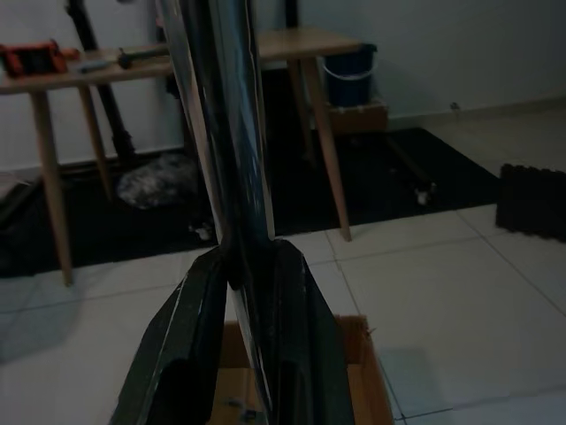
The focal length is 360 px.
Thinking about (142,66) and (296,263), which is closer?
(296,263)

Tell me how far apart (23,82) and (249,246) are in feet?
4.04

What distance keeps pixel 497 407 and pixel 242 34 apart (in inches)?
42.61

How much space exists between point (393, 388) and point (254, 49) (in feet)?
3.33

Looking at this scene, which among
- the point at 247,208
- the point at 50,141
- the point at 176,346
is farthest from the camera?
the point at 50,141

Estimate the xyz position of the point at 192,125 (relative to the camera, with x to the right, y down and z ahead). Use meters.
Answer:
(-0.022, -0.021, 0.083)

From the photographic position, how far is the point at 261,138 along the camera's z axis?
0.281ft

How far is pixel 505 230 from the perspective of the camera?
140.6cm

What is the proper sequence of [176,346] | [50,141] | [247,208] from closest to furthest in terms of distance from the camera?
[176,346] < [247,208] < [50,141]

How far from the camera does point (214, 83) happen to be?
7.7 centimetres

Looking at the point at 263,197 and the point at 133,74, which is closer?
the point at 263,197

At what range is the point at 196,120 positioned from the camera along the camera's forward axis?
0.265 feet

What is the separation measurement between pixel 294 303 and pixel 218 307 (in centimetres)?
2.3

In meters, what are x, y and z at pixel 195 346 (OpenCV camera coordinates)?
(-0.017, 0.025, 0.068)

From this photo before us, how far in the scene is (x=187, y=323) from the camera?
73mm

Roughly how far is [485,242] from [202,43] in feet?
4.95

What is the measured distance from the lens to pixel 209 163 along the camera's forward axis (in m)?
0.09

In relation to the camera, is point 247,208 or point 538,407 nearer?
point 247,208

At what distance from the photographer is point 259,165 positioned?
0.09m

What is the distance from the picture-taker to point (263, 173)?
0.09 meters

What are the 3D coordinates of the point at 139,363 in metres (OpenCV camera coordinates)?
(-0.027, 0.028, 0.066)

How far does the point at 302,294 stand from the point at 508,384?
43.02 inches

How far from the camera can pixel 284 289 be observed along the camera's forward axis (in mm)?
79
